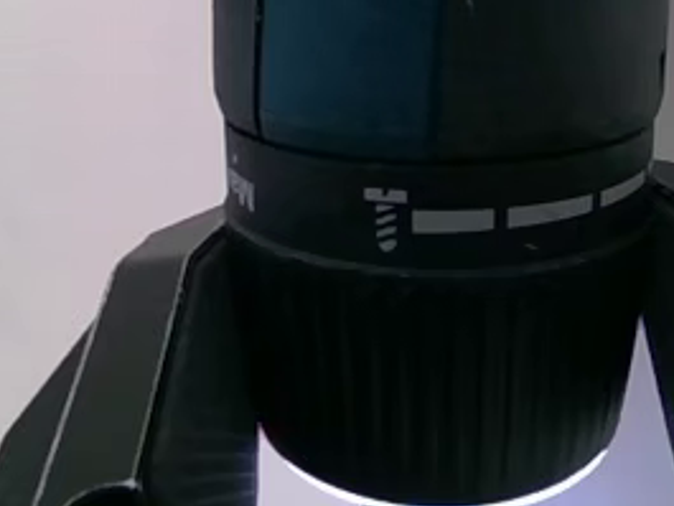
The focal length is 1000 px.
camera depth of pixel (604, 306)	3.3 inches.
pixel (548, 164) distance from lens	2.9 inches.
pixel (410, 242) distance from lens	3.0 inches.
